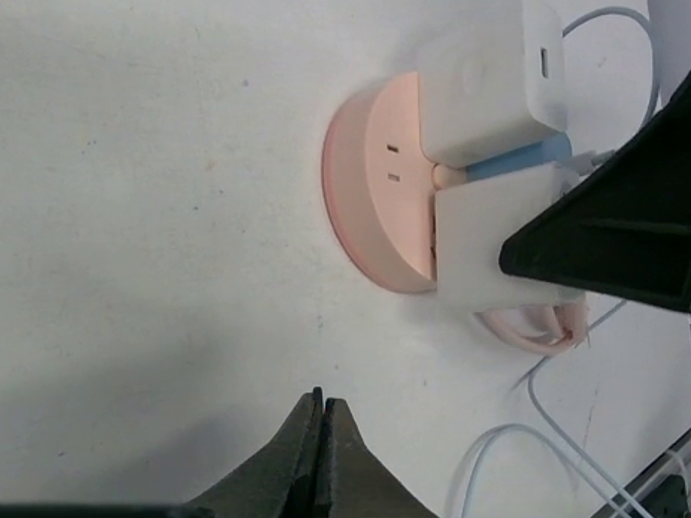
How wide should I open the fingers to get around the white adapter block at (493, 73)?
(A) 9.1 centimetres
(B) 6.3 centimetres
(B)
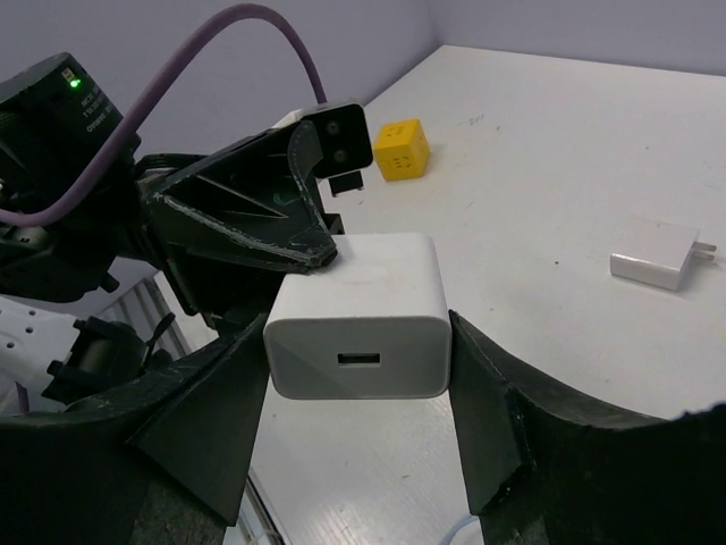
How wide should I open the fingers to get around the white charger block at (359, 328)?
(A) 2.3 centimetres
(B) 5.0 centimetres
(B)
